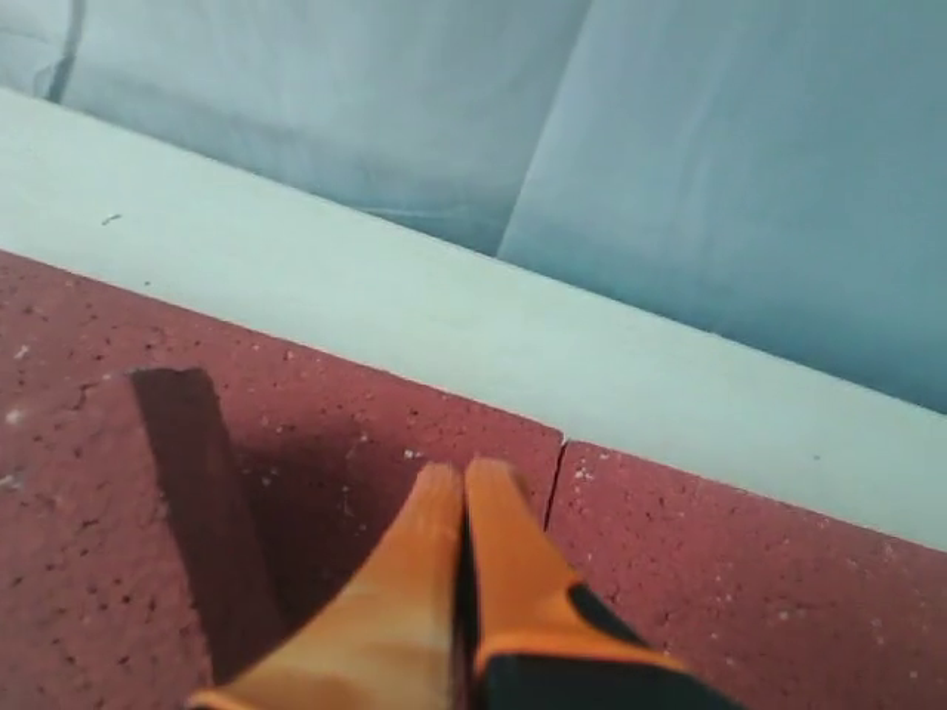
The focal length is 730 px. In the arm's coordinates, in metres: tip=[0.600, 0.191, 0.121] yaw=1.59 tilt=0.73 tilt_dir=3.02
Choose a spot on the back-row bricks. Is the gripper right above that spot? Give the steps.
Back-row bricks: at (740, 576)
Spot straight below the gripper: (419, 553)
Offset right in the picture ≈ 0.099 m
Offset up in the picture ≈ -0.005 m
Picture right, in the arm's axes = (cos(yaw), sin(yaw)) = (cos(1.59), sin(1.59)) = (-0.019, 1.000)
Picture up, in the arm's axes = (-sin(yaw), cos(yaw)) = (-1.000, -0.019)
Move = offset right * picture right + offset up * picture up = 0.099 * (-0.019, 1.000) + (-0.005) * (-1.000, -0.019) = (0.003, 0.099) m
Goal = tip + move = (0.600, 0.191) + (0.003, 0.099) = (0.603, 0.290) m
Distance to move = sqrt(0.003^2 + 0.099^2) = 0.099 m
Lined up (within 0.02 m)? 0.099 >= 0.02, so no
